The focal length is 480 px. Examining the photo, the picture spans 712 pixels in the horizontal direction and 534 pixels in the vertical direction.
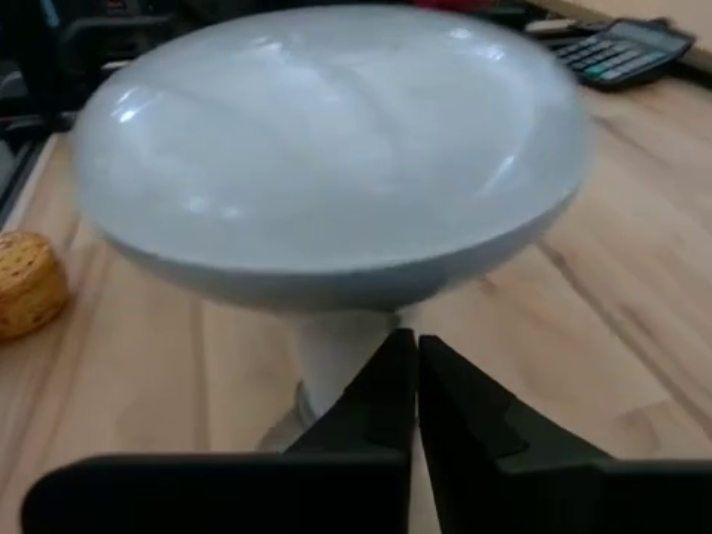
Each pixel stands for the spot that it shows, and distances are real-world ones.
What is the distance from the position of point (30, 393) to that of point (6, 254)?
61 millimetres

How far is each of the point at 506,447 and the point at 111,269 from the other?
9.24 inches

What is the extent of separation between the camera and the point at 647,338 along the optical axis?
0.661ft

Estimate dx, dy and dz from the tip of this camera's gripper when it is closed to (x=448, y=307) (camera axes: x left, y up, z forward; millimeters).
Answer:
(-28, 0, 111)

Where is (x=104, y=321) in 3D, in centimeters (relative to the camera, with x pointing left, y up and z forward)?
(11.3, -2.4, 22.0)

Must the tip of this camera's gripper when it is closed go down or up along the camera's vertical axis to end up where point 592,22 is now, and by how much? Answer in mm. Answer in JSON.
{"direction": "up", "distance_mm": 252}

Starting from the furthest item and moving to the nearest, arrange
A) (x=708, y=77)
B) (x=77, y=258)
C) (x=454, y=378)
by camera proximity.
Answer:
(x=708, y=77)
(x=77, y=258)
(x=454, y=378)

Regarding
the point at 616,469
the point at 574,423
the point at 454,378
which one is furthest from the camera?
the point at 574,423

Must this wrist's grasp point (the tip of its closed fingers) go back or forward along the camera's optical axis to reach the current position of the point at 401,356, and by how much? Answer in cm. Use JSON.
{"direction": "back", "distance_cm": 1.9}

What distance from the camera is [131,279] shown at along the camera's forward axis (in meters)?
0.240

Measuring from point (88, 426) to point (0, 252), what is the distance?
8.8 cm

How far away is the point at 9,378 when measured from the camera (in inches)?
7.82

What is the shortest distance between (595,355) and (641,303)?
0.043 m

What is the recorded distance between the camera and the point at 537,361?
196mm

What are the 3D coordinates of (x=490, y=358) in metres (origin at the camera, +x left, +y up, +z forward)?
(-0.056, -0.038, 0.198)

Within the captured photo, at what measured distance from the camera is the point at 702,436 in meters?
0.168

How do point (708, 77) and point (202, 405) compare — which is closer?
point (202, 405)

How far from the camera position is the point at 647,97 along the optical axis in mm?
373

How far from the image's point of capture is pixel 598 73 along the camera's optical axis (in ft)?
1.240

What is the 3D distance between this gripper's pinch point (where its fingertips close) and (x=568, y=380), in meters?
0.110

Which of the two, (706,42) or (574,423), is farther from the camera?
(706,42)

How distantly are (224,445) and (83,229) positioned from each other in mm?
167

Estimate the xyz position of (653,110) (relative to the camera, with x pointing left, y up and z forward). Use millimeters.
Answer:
(-229, 121, 359)

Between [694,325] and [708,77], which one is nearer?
[694,325]

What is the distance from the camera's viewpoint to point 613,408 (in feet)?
0.584

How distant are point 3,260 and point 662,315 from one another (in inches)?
11.32

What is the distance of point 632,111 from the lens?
1.172 feet
